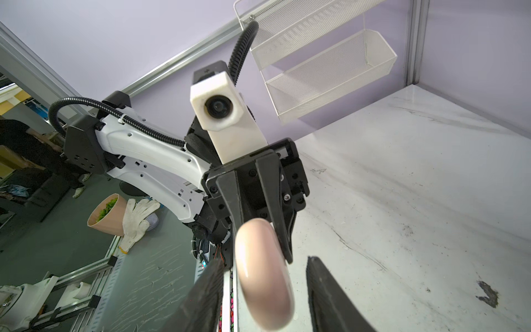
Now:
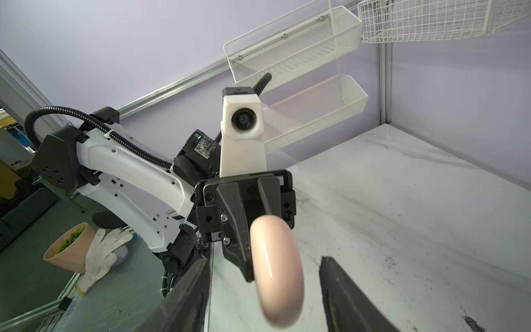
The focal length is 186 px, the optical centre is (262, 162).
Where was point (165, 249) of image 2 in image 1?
[193, 220]
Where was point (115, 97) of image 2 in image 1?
[126, 72]
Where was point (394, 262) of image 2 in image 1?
[411, 231]
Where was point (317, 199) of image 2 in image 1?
[334, 168]
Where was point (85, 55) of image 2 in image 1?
[90, 27]
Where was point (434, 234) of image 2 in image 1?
[456, 204]
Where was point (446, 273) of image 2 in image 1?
[465, 242]
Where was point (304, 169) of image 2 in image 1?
[321, 138]
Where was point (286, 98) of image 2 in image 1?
[304, 62]
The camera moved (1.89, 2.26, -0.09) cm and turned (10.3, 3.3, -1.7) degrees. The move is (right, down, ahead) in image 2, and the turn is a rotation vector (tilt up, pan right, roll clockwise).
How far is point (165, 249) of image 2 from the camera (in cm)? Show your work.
In image 1: (193, 220)
Lens distortion: small, but non-square pixels can throw off triangulation
Estimated depth: about 40.3 cm
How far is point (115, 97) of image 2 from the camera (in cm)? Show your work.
In image 1: (126, 72)
Lens distortion: small, but non-square pixels can throw off triangulation
Estimated depth: about 55.4 cm
